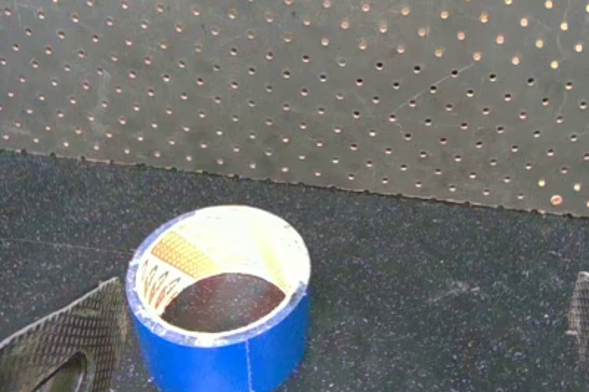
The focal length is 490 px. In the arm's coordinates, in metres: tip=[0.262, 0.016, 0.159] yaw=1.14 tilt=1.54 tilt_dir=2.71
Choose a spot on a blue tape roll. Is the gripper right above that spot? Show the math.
Blue tape roll: pixel (219, 302)
Spot straight below the gripper: below the picture
Error right in the picture ≈ -0.068 m
Error up in the picture ≈ 0.122 m
Picture right, in the arm's axes = (cos(yaw), sin(yaw)) = (cos(1.14), sin(1.14)) = (0.418, 0.909)
Picture up, in the arm's axes = (-sin(yaw), cos(yaw)) = (-0.909, 0.418)
Move = error right * picture right + error up * picture up = -0.068 * (0.418, 0.909) + 0.122 * (-0.909, 0.418) = (-0.139, -0.011) m
Goal = tip + move = (0.262, 0.016) + (-0.139, -0.011) = (0.123, 0.005) m
Distance to move = sqrt((-0.139)^2 + (-0.011)^2) = 0.139 m
Lined up (within 0.02 m)? 0.139 >= 0.02, so no
